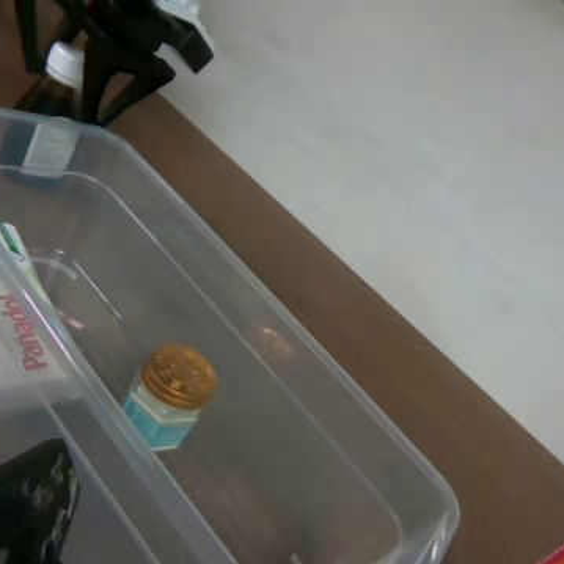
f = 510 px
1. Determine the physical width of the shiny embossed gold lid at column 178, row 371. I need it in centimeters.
3.9 centimeters
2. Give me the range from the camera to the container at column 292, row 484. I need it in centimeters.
30.1 centimeters
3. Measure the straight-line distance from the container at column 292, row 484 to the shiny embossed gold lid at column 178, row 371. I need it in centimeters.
9.7 centimeters
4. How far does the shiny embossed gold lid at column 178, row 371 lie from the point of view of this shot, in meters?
0.278 meters
